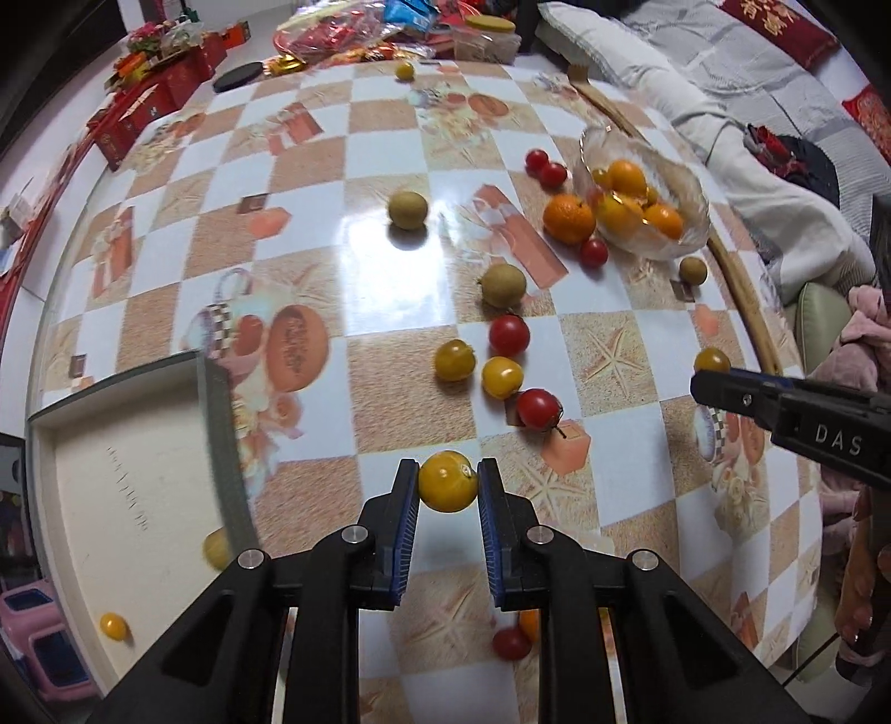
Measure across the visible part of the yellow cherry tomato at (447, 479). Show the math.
Actual size ≈ 2.1 cm
Edge pixels: (446, 450), (449, 513)
Size in the image = √((449 - 446)² + (513 - 450)²) = 63 px
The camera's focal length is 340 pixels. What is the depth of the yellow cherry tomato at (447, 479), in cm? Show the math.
Distance from the camera = focal length × actual size / size in the image = 340 × 2.1 / 63 = 11.3 cm
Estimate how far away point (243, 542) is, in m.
0.131
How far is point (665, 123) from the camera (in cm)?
30.2
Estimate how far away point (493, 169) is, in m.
0.234
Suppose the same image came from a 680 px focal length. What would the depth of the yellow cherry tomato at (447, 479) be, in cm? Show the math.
Distance from the camera = focal length × actual size / size in the image = 680 × 2.1 / 63 = 22.7 cm
